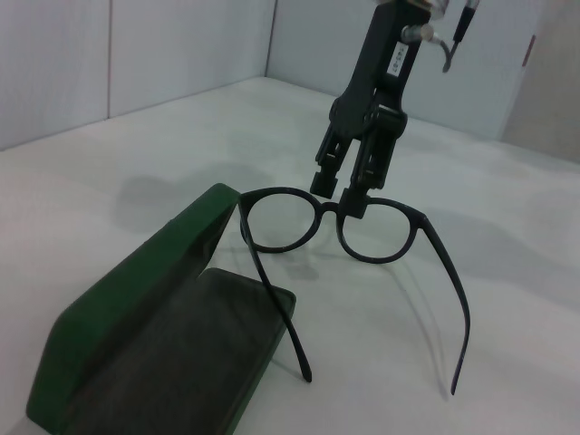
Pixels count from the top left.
Looking at this photo, what's the depth of point (332, 356) in inches?
13.3
From this vantage point, how far off is point (184, 221) in inches?
11.1
Which sits closer to the camera, point (490, 222) or point (179, 386), in this frame?
point (179, 386)
